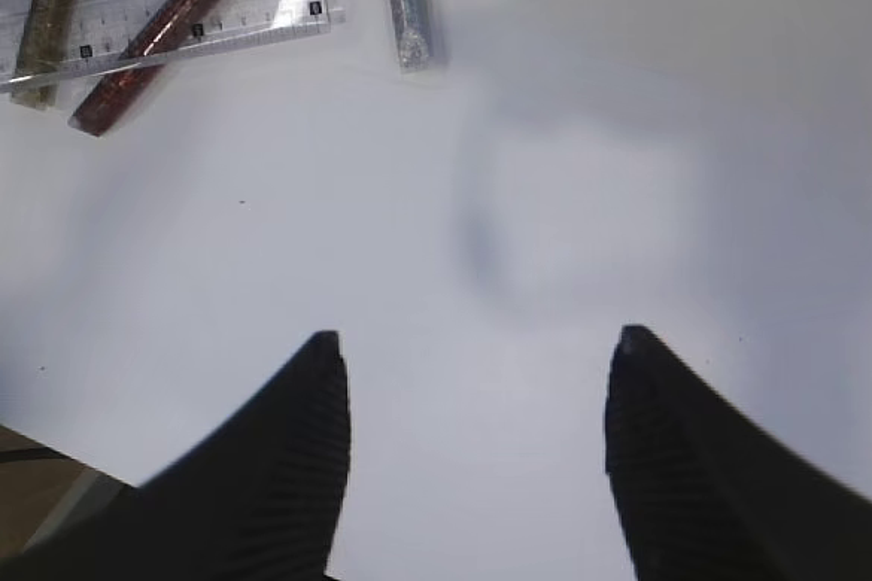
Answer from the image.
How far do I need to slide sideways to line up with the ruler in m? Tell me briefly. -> 0.075m left, more or less.
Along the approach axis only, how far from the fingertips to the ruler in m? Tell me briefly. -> The ruler: 0.209m.
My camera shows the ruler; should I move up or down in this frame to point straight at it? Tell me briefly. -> Up in the wrist-cam view.
